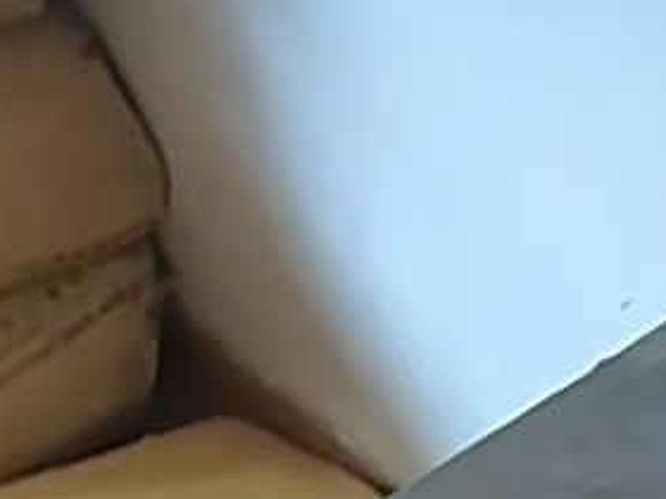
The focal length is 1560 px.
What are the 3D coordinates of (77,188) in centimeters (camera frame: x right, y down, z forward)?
(-25.3, -6.0, 159.0)

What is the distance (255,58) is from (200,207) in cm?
17.1

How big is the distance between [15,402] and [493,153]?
0.607m

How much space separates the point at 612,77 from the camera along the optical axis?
5.990 feet

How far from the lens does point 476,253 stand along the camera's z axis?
183.7 centimetres

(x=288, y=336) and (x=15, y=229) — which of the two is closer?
(x=15, y=229)

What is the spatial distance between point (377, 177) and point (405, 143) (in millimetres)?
51

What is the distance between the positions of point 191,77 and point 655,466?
1.214m

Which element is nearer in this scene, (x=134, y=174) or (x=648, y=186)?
(x=134, y=174)

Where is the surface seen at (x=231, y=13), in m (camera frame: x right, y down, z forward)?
(-0.102, -0.241, 1.617)

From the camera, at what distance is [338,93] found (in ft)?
5.642

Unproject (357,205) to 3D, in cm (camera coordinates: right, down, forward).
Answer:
(2.9, -5.0, 176.7)

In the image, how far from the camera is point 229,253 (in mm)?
1731

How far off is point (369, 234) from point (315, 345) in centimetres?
14.5

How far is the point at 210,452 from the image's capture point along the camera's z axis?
1.604m

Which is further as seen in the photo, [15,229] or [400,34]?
[400,34]

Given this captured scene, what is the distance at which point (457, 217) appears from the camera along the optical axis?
1823mm

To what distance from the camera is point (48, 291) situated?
5.378ft

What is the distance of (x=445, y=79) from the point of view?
5.833 feet

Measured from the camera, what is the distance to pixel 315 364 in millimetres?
1814

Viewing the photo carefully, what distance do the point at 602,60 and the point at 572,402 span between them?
4.595 feet
